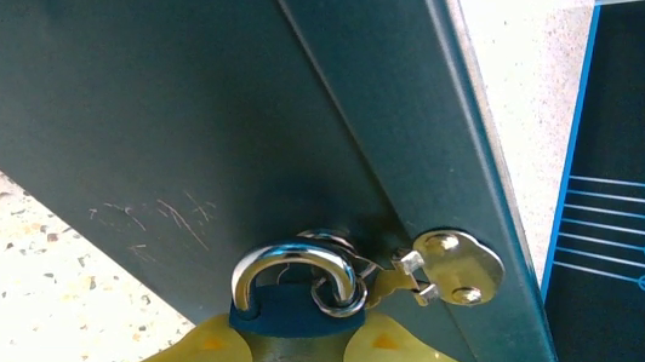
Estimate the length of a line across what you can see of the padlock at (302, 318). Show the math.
Actual size: about 2.4 cm
Opposite edges: (231, 312), (362, 324)
Size in pixels = sqrt((362 - 231)^2 + (324 - 312)^2) = 132 px
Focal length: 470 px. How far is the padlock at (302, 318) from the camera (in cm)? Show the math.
Depth = focal length * actual size / size in pixels = 470 * 2.4 / 132 = 8.5 cm
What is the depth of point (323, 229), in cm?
8.2
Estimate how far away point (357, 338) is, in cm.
8.1
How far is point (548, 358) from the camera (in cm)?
10.3
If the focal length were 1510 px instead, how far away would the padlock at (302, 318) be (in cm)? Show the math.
Depth = focal length * actual size / size in pixels = 1510 * 2.4 / 132 = 27.5 cm
